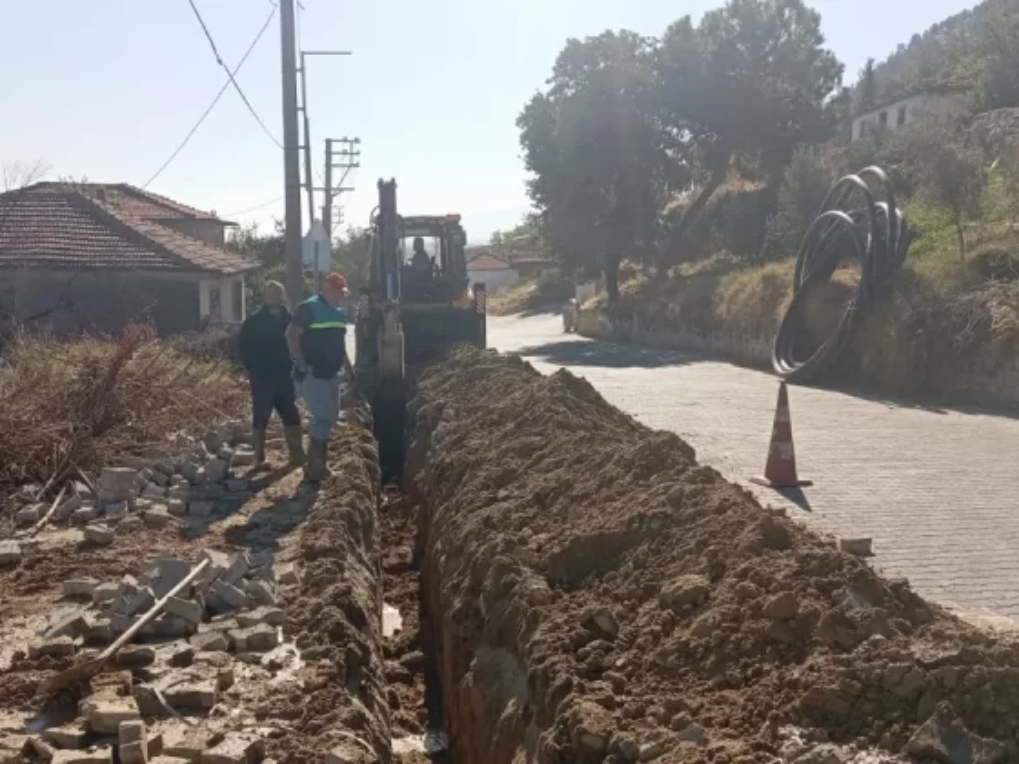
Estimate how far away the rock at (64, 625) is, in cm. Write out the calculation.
Endpoints: (45, 637), (83, 613)
Actual span ≈ 23.1 cm
Span in the image = √((83 - 45)² + (637 - 613)²) = 45 px
Focal length ≈ 1050 px
Distance = focal length × actual span / span in the image = 1050 × 23.1 / 45 = 539.0 cm
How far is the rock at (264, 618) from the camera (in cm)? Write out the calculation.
Endpoints: (235, 618), (285, 615)
Actual span ≈ 26.1 cm
Span in the image = √((285 - 235)² + (618 - 615)²) = 50 px
Distance = focal length × actual span / span in the image = 1050 × 26.1 / 50 = 548.1 cm
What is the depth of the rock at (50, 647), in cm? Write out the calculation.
Endpoints: (27, 650), (79, 643)
Actual span ≈ 25.3 cm
Span in the image = √((79 - 27)² + (650 - 643)²) = 52 px
Distance = focal length × actual span / span in the image = 1050 × 25.3 / 52 = 510.9 cm
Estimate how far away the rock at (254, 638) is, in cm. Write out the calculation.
Endpoints: (229, 643), (281, 631)
Actual span ≈ 26.6 cm
Span in the image = √((281 - 229)² + (643 - 631)²) = 53 px
Distance = focal length × actual span / span in the image = 1050 × 26.6 / 53 = 527.0 cm
